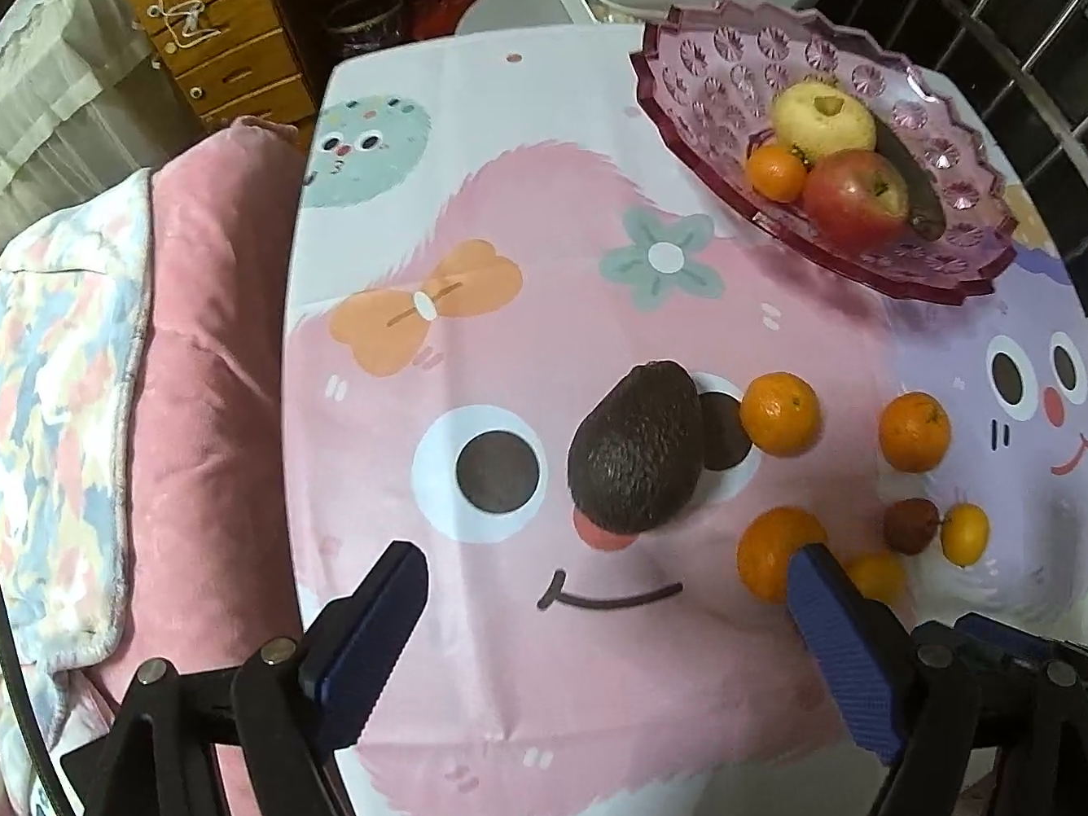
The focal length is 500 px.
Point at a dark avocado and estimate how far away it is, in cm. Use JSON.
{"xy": [638, 448], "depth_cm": 19.3}
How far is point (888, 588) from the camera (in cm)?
21.4
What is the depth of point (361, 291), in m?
0.260
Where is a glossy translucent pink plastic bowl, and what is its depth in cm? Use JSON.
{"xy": [710, 70], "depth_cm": 28.7}
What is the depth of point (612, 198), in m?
0.287
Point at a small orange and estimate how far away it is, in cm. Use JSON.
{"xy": [783, 529], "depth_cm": 21.0}
